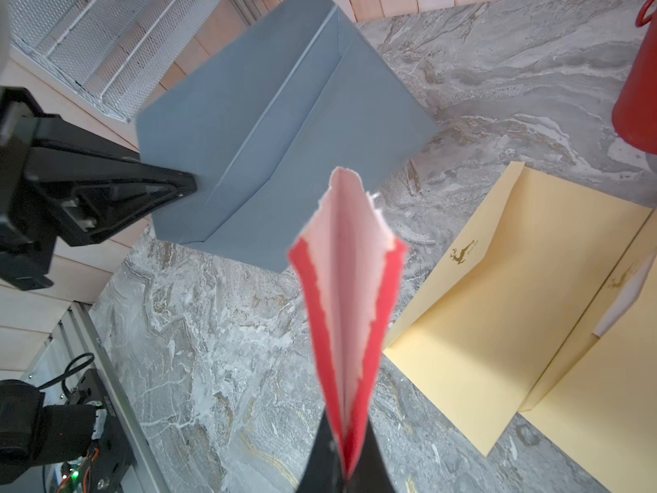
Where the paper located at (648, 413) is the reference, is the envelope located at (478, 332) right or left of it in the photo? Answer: left
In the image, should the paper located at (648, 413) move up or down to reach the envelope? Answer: up
